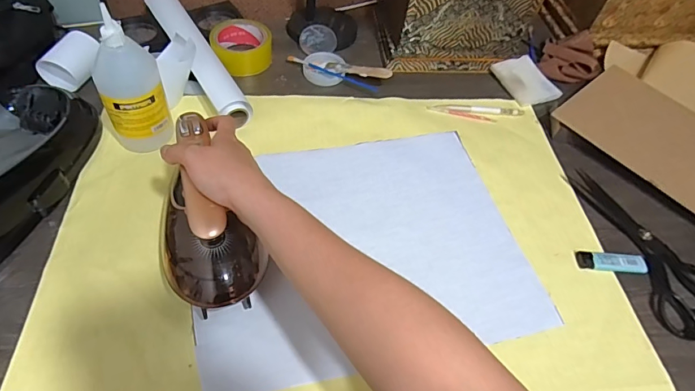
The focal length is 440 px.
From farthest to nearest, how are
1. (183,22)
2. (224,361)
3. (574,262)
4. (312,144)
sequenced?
(183,22), (312,144), (574,262), (224,361)

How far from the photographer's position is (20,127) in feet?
1.77

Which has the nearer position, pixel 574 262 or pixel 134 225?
pixel 134 225

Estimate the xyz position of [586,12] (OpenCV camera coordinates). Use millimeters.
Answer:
(413, -320, 794)

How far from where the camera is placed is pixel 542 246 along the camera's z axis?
57.3 centimetres

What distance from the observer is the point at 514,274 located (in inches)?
21.40

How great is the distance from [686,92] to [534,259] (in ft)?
1.51

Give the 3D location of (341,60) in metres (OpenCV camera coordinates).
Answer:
(-0.011, -0.223, 0.718)

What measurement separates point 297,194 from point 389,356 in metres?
0.30

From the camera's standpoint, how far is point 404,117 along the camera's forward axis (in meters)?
0.68

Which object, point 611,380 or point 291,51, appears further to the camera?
point 291,51

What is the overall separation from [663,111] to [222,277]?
0.70m

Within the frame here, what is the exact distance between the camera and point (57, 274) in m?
0.47

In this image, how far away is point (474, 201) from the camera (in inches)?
23.78

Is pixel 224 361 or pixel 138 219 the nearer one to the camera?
pixel 224 361

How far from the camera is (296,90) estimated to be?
2.268ft

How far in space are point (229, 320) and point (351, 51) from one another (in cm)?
51.5

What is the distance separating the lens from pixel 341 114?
0.66 metres

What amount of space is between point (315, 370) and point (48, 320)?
285 millimetres

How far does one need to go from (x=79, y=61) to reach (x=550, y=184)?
69.2 centimetres

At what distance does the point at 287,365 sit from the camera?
446mm

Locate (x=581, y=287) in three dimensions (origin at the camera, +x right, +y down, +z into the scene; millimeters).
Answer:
(274, 108, 547)

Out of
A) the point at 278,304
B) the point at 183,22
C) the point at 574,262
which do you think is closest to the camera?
the point at 278,304
